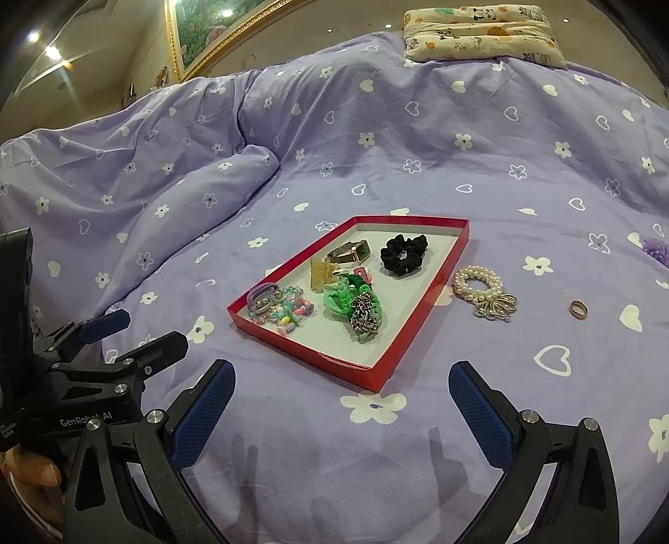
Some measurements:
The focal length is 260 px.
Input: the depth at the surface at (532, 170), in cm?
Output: 38.8 cm, roughly.
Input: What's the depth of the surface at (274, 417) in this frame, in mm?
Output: It's roughly 156 mm from the lens.
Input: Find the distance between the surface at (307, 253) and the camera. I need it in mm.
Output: The depth is 385 mm.
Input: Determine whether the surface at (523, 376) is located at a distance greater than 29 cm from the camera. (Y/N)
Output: N
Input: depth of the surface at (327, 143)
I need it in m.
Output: It's 0.627 m away.
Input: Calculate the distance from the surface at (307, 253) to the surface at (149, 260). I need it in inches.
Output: Estimated: 16.9 in.
